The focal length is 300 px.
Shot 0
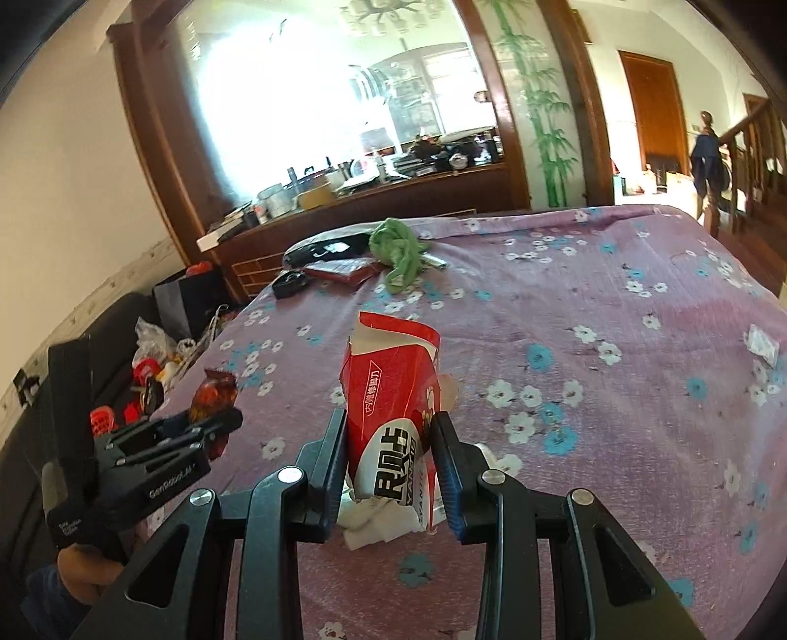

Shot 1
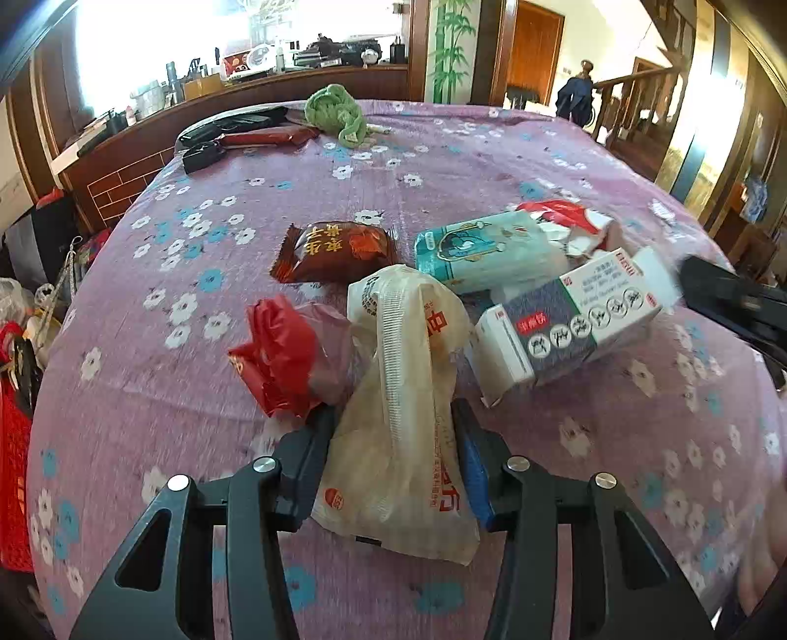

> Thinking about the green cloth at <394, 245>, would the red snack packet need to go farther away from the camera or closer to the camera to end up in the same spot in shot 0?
farther
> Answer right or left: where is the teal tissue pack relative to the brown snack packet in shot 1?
right
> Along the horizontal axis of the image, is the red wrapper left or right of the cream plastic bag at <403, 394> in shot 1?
left
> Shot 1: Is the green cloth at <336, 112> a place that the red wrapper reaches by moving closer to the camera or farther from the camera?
farther
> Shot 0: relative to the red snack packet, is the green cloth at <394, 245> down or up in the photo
up
